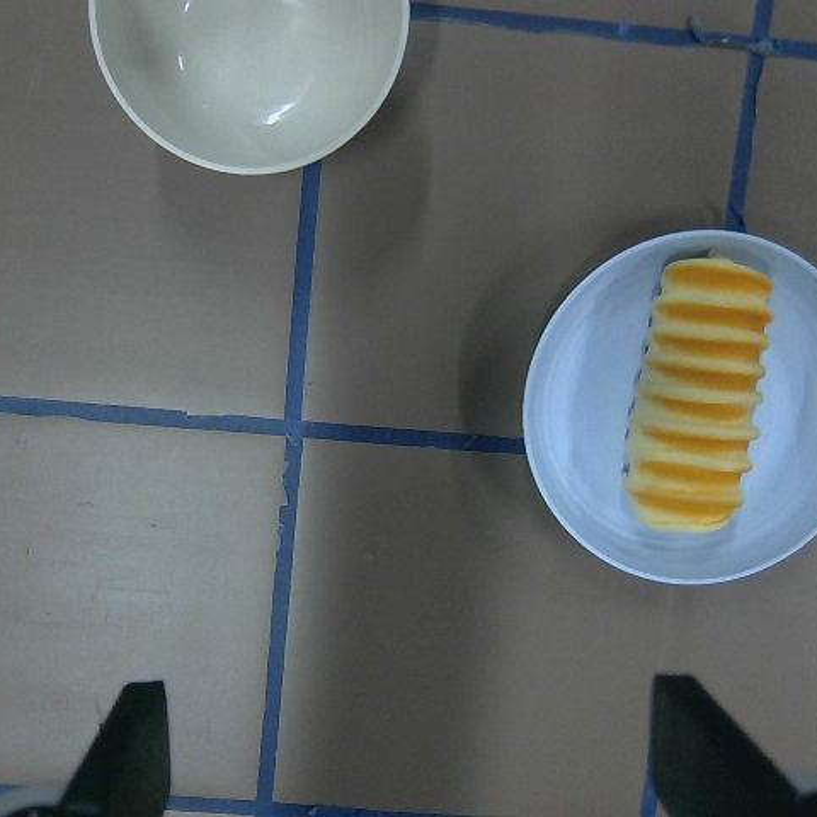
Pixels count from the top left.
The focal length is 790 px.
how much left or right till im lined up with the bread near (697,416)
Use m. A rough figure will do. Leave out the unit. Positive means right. +0.18
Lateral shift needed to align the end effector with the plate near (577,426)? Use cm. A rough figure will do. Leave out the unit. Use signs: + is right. +12
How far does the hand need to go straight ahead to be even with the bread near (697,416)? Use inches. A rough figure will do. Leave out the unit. 11
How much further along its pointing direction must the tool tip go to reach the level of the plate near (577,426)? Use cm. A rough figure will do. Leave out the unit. 31
